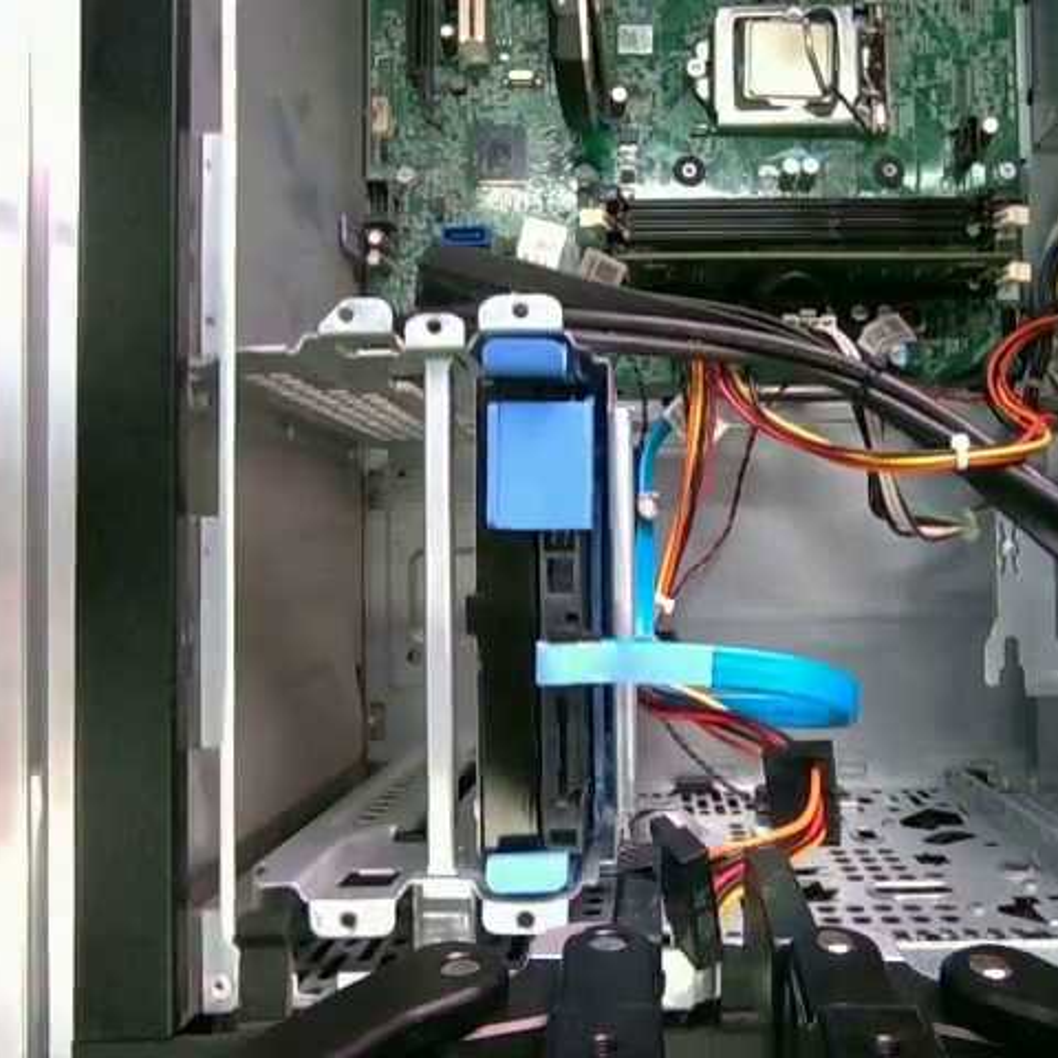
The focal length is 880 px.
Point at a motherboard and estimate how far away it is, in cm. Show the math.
Position in the image: (781, 159)
Edge pixels: (369, 190), (1019, 190)
Size in the image = 1019 - 369 = 650 px
True size ~ 23.9 cm
Distance = focal length * true size / size in the image = 880 * 23.9 / 650 = 32.4 cm
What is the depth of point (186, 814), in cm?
16.4
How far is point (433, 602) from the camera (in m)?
0.181
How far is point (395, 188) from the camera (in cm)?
31.8
